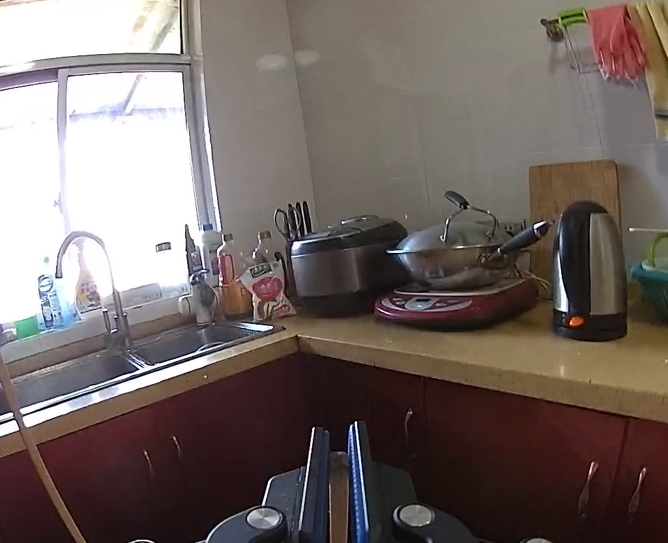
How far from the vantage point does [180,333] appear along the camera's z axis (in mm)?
1189

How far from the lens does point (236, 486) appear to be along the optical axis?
79.8 cm

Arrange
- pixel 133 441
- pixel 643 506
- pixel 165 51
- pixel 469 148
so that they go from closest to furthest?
pixel 643 506
pixel 133 441
pixel 469 148
pixel 165 51

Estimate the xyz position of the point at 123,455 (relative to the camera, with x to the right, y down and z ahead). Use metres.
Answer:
(-0.417, 0.342, 0.640)

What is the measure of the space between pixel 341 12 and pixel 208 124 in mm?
733

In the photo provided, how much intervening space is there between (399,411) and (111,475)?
591 mm

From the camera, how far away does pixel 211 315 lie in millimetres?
1272

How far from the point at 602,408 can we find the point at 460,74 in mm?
1070

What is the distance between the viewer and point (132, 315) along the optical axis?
1.21 m

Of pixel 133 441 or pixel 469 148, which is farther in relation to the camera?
pixel 469 148

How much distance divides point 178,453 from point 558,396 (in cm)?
71.4

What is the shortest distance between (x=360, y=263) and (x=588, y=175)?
652mm

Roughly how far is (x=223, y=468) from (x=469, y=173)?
1.07 meters

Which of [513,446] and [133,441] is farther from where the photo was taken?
[133,441]

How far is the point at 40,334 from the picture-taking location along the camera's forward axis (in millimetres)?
1005

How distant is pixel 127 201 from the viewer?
133.6 centimetres

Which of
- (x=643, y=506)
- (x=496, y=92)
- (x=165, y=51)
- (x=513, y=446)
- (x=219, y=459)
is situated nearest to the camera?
(x=643, y=506)

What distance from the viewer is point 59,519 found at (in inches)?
20.62

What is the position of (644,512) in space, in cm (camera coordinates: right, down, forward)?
(45.3, 31.7, 36.0)

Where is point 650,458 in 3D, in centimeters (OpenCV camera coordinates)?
(42.9, 22.6, 36.4)

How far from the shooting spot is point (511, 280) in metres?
0.86

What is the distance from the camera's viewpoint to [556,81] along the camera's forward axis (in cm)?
89.0

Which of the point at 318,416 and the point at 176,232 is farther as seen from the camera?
the point at 176,232
